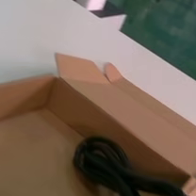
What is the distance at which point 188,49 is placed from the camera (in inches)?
124.57

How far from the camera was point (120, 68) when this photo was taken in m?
0.743

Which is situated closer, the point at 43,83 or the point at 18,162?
the point at 18,162

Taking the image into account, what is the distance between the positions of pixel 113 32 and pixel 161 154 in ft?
1.663

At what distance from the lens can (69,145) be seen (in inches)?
19.35

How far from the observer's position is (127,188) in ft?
1.225

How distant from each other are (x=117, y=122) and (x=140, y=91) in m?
0.205

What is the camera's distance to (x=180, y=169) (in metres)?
0.439

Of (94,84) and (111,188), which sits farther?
(94,84)

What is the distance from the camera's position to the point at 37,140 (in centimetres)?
47.9

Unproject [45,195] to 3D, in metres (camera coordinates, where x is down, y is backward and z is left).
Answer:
(0.102, -0.410, 0.053)

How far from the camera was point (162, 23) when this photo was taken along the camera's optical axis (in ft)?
11.556

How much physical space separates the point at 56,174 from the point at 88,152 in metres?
0.044

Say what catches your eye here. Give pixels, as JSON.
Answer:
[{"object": "cable", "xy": [135, 195]}]

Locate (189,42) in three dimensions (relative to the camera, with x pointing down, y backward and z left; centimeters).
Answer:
(-50.8, -330.9, -84.4)

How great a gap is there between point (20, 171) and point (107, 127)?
0.122 m

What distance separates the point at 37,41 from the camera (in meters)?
0.724
